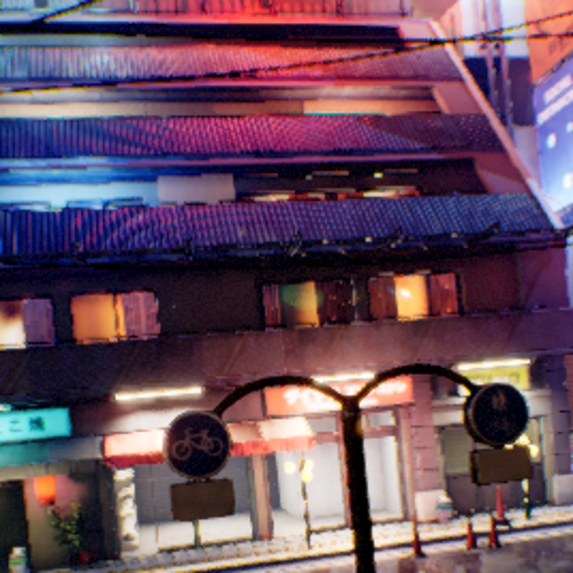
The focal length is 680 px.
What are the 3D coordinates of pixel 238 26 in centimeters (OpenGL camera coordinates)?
(-168, 852, -2524)

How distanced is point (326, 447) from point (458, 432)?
4.35 meters

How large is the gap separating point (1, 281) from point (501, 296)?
13502 mm

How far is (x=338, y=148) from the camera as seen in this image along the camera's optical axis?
20.8m

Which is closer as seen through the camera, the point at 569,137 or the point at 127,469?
the point at 127,469

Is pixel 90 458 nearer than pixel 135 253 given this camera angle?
Yes

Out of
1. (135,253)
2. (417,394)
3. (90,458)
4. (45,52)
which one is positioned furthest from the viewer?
(45,52)

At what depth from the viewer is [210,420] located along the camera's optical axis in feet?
17.5

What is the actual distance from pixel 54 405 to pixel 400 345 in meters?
8.83

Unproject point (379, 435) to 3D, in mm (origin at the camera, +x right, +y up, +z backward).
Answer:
(2586, -4181, -18677)

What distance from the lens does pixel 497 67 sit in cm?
2902

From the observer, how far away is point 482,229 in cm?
1905

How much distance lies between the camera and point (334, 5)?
1074 inches

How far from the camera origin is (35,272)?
16.6 m

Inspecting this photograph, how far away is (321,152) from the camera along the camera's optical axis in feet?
67.5

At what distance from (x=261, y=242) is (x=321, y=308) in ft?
9.10

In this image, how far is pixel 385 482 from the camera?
20902 mm

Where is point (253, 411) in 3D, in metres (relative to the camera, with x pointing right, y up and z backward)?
(-0.87, -3.30, -17.50)

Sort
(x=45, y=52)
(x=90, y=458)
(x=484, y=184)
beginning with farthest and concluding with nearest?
(x=45, y=52) → (x=484, y=184) → (x=90, y=458)

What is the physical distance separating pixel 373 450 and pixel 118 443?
8.63 meters

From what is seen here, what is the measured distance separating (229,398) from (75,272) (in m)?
12.6

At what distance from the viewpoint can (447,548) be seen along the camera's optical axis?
50.5 feet

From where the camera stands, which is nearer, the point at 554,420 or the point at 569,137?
the point at 554,420
